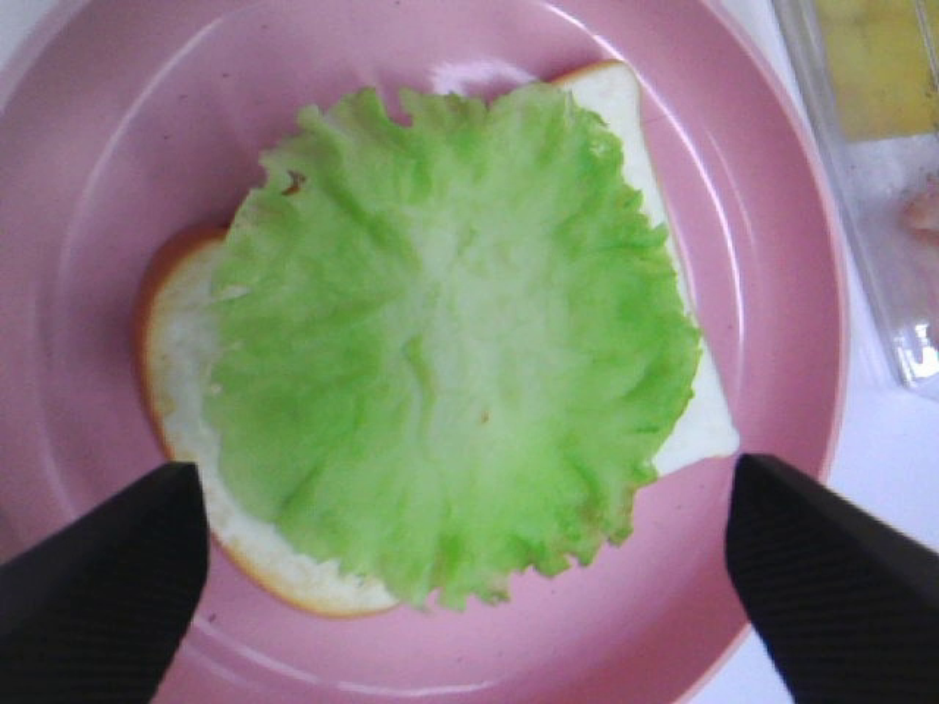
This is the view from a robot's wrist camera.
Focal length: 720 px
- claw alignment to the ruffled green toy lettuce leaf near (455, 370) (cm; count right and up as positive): -0.2, +0.5
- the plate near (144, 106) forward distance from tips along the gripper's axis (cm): 5.5
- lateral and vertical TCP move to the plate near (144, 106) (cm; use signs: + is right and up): -6.5, +6.0
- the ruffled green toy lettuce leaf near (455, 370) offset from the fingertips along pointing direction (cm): 4.5
